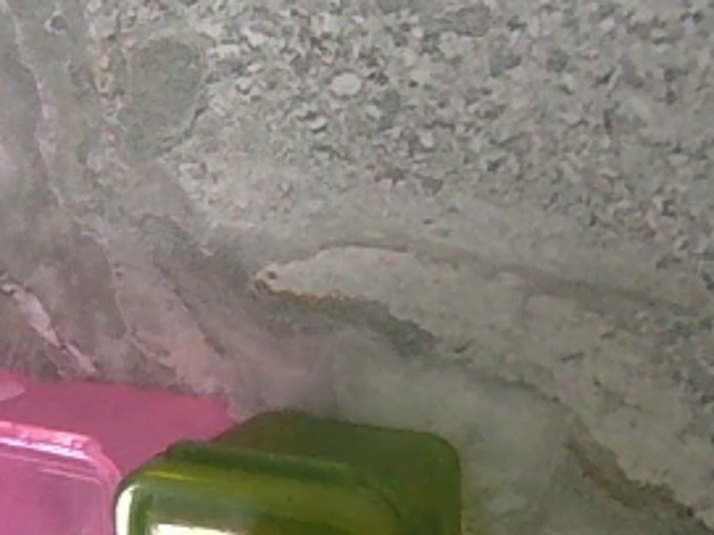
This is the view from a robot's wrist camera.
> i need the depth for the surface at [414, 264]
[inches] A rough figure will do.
4 inches
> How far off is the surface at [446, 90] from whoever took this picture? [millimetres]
103 millimetres
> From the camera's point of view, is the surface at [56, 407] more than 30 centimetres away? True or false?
False
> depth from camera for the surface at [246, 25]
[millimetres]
113 millimetres
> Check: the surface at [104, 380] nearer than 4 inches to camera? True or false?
False
